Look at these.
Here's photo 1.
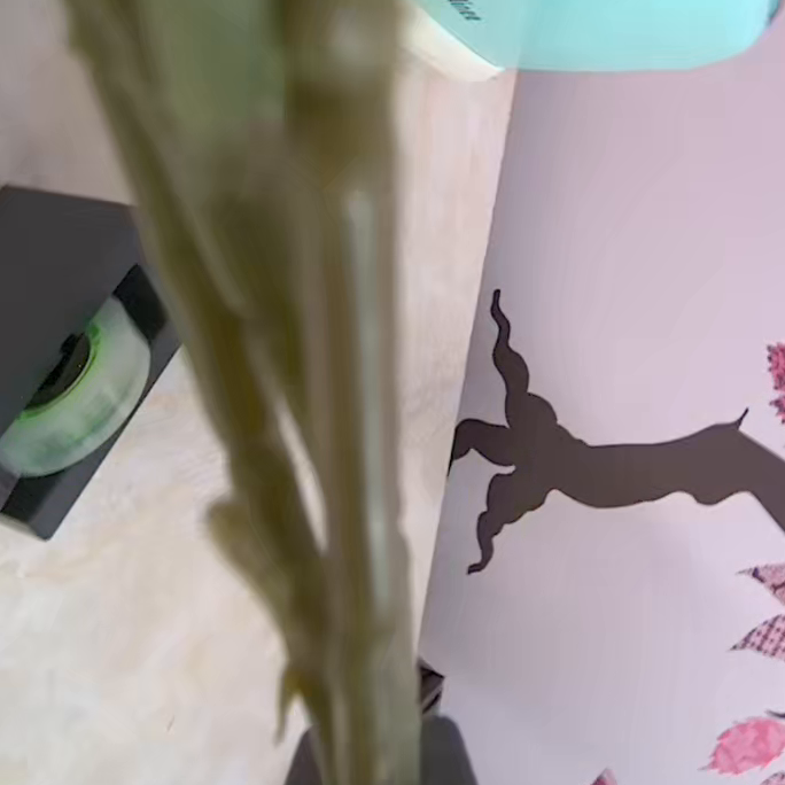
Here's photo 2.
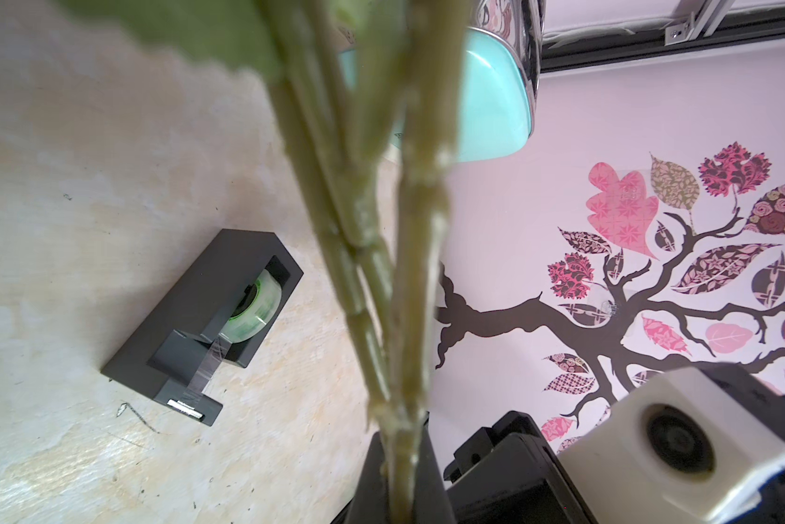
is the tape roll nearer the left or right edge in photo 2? left
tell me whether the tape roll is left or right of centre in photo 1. left
